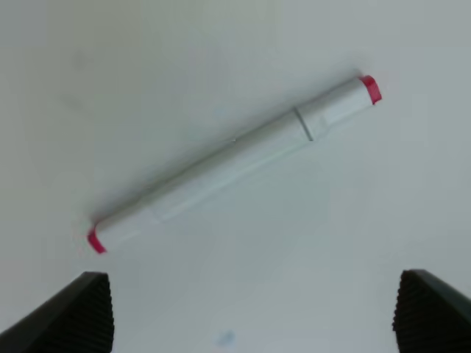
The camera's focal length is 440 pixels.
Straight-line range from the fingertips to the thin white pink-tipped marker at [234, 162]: 115 mm.
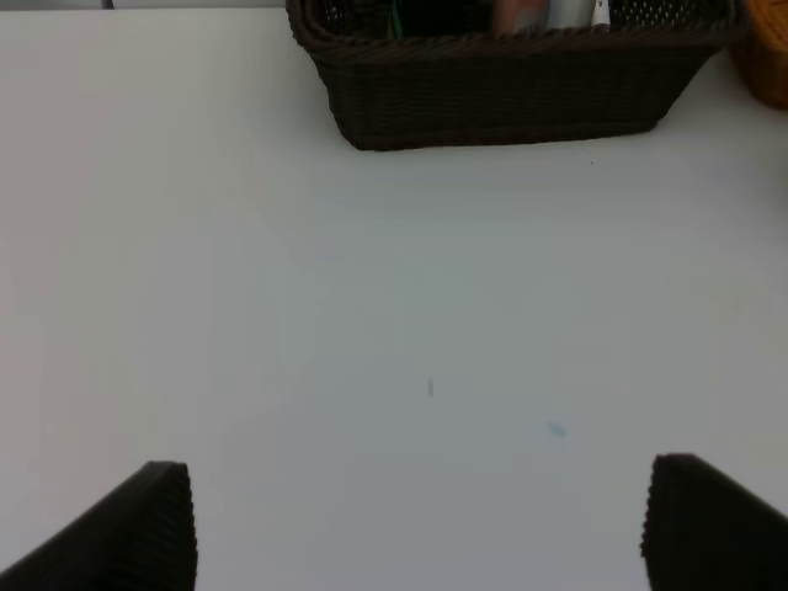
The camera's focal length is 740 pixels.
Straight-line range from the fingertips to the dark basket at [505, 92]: 407 mm.
